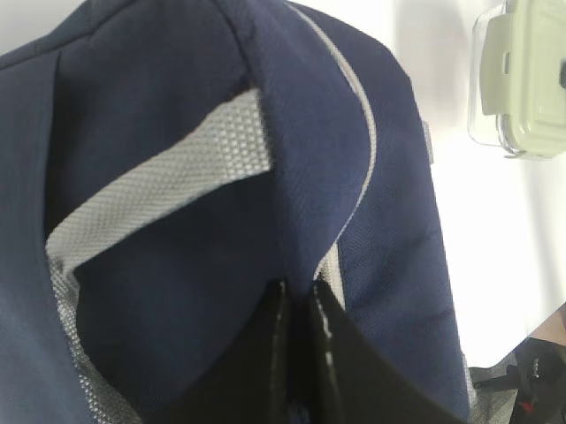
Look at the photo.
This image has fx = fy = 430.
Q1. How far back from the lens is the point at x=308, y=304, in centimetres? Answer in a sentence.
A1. In this image, the depth of the point at x=308, y=304 is roughly 10.1 cm.

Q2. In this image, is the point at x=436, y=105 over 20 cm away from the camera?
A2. yes

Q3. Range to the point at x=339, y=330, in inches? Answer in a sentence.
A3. From the viewpoint of this photo, the point at x=339, y=330 is 3.5 in away.

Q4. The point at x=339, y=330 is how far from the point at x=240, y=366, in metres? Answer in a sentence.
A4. Going straight from the point at x=240, y=366 to the point at x=339, y=330 covers 0.022 m.

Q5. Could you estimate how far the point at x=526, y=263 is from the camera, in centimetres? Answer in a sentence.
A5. The range from the camera to the point at x=526, y=263 is 45.6 cm.

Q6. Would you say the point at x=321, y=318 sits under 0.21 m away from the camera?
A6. yes

